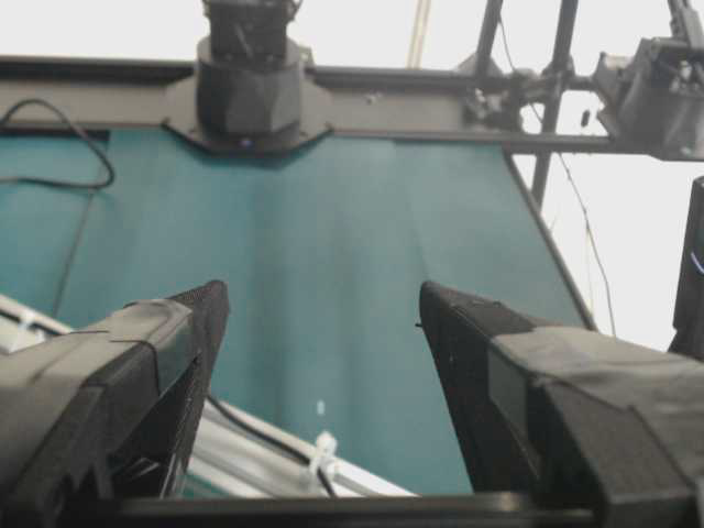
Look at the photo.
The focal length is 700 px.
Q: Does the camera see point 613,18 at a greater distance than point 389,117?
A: yes
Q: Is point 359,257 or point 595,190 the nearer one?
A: point 359,257
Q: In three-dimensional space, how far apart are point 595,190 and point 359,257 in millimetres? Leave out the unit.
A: 316
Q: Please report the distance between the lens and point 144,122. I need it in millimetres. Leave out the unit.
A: 824
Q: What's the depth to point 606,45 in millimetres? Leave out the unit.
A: 1038
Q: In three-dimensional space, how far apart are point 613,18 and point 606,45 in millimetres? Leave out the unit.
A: 39
